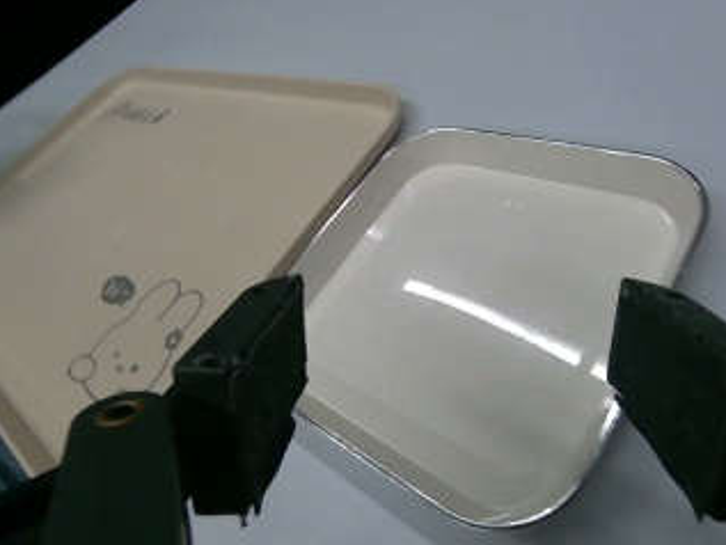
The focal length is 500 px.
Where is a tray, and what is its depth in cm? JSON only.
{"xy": [154, 211], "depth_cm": 33.4}
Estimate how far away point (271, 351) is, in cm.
7.9
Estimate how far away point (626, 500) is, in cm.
14.6
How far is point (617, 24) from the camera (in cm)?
27.3
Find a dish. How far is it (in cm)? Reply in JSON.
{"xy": [498, 280], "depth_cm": 20.5}
